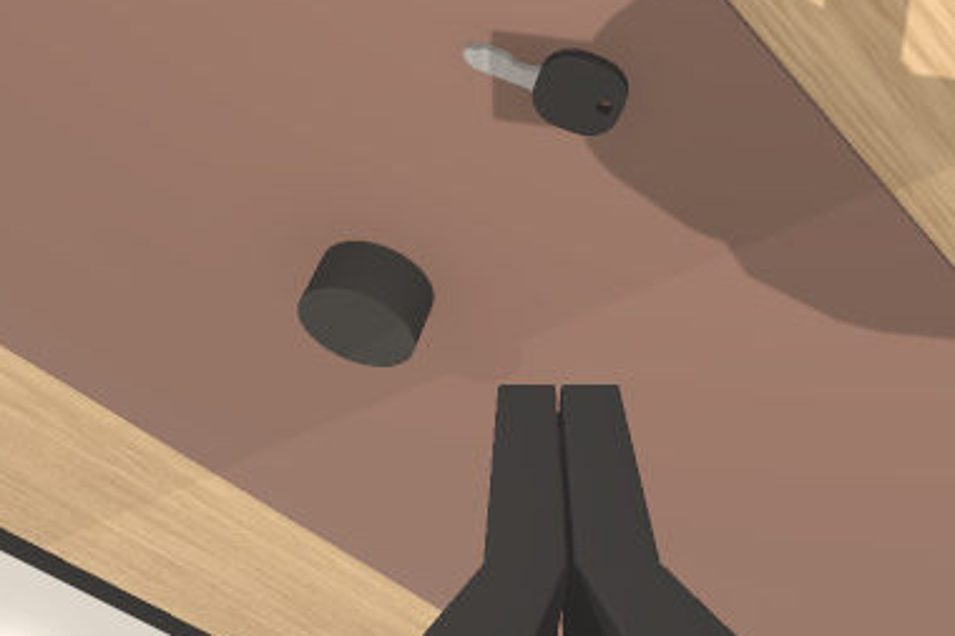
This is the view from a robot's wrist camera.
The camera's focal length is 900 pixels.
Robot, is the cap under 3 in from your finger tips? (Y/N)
N
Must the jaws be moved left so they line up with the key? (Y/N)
N
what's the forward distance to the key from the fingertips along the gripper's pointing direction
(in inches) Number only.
4.6
